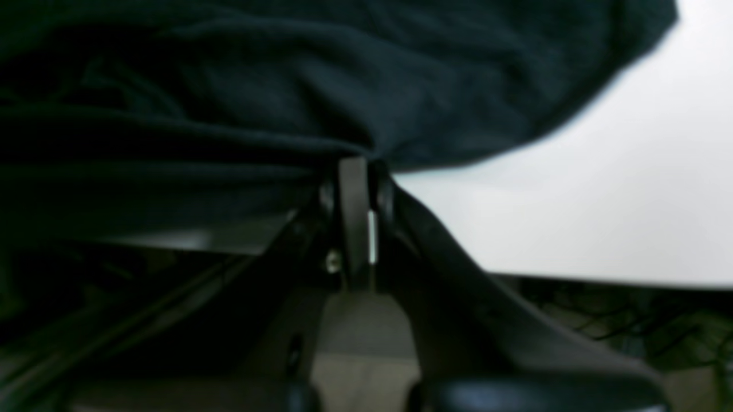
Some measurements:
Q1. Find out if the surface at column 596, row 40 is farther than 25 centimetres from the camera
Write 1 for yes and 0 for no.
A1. 0

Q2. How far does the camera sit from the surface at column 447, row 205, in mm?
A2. 166 millimetres

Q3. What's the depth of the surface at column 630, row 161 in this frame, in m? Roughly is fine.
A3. 0.17 metres

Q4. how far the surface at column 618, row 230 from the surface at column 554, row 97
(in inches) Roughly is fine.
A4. 3 inches

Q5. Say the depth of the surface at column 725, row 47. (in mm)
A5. 166 millimetres

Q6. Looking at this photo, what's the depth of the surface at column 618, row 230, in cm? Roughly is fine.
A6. 17 centimetres

